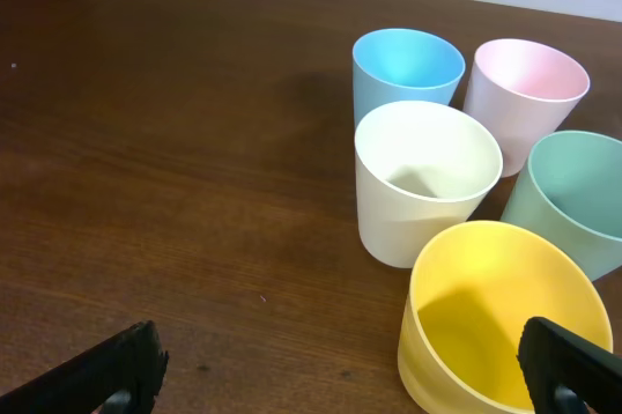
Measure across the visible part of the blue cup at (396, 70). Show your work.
True span ≈ 7.7 cm
Edge pixels: (354, 80), (461, 55)
Span in the image = √((461 - 354)² + (80 - 55)²) = 110 px
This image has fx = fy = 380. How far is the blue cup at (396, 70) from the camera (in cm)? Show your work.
Distance from the camera = focal length · true span / span in the image = 380 · 7.7 / 110 = 26.6 cm
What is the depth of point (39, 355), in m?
0.20
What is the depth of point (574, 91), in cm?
25.1
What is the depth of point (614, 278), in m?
0.25
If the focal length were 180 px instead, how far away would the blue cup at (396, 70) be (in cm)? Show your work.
Distance from the camera = focal length · true span / span in the image = 180 · 7.7 / 110 = 12.6 cm
